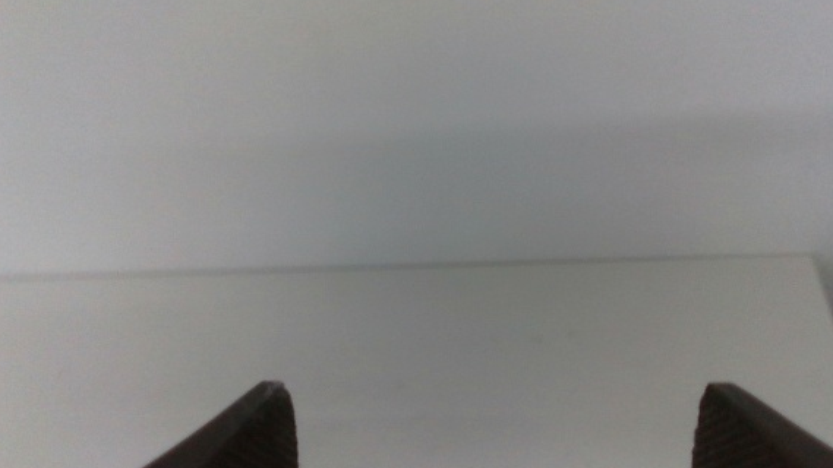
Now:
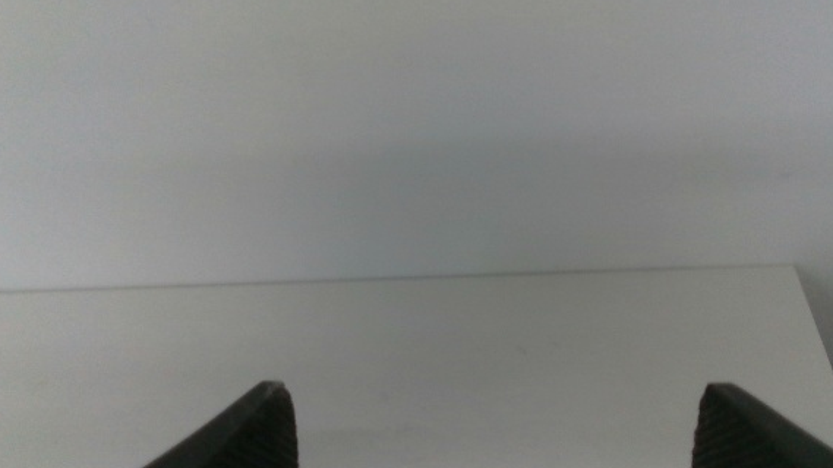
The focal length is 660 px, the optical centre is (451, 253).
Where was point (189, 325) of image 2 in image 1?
[202, 313]
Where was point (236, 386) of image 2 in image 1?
[249, 375]
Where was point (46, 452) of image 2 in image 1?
[63, 440]
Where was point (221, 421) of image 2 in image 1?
on the gripper
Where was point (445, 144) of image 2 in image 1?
[458, 133]
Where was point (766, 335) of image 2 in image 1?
[780, 326]
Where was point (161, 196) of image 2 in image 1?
[173, 185]
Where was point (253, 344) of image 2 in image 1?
[266, 332]
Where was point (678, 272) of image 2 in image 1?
[692, 261]
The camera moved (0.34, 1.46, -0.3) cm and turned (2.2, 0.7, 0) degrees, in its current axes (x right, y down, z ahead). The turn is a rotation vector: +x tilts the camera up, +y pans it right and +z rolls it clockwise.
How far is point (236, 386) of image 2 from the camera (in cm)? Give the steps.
Same point in image 1: (249, 375)
Lens distortion: small
Without the rotation = (249, 375) rotated by (-2.2, -0.7, 0) degrees = (239, 402)
Shift in y = 402 - 386 = 16 px
Pixels from centre = 402 - 253 = 149 px
Depth = (focal length * move down - pixels from centre * move ahead) / shift = (660 * 1.46 - 149 * (-0.3)) / 16 = (963.6 - (-44.7)) / 16 = 1008.3 / 16 = 63.0 cm
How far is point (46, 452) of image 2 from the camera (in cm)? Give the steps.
Same point in image 1: (63, 440)
Lens distortion: small
Without the rotation = (63, 440) rotated by (-2.2, -0.7, 0) degrees = (47, 469)
Shift in y = 469 - 452 = 17 px
Pixels from centre = 469 - 253 = 216 px
Depth = (focal length * move down - pixels from centre * move ahead) / shift = (660 * 1.46 - 216 * (-0.3)) / 17 = (963.6 - (-64.8)) / 17 = 1028.4 / 17 = 60.5 cm
